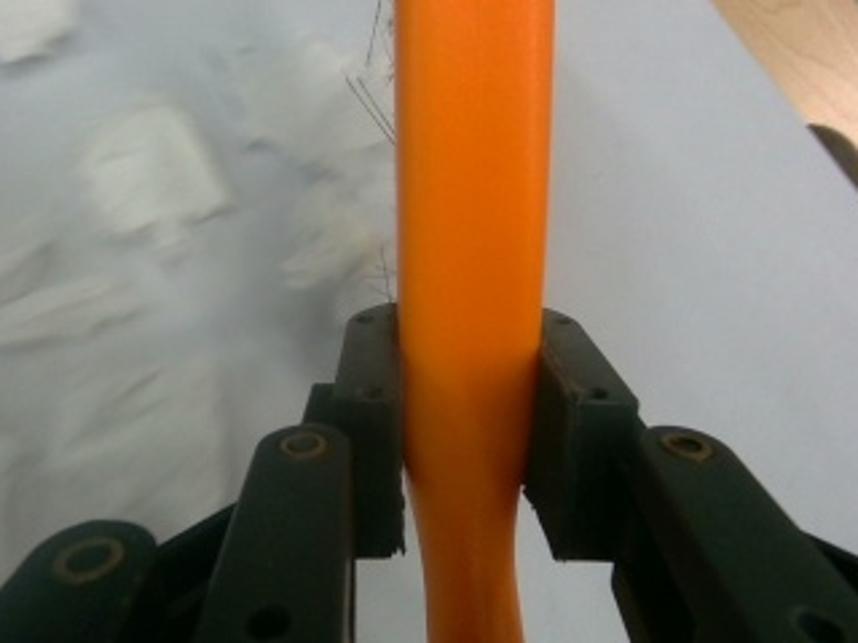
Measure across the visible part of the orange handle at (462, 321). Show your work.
Actual size ≈ 2.1 cm
Edge pixels: (400, 321), (540, 321)
Size in pixels = 540 - 400 = 140 px
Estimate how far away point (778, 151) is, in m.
0.25
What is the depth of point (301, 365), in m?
0.19
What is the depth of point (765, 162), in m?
0.24
